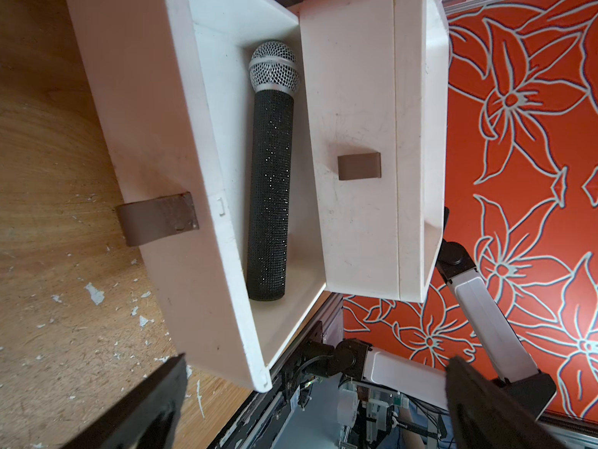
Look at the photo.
- the microphone @ (274, 74) from gripper fingertips (mm): 229
- the drawer @ (167, 53) from gripper fingertips (mm): 145
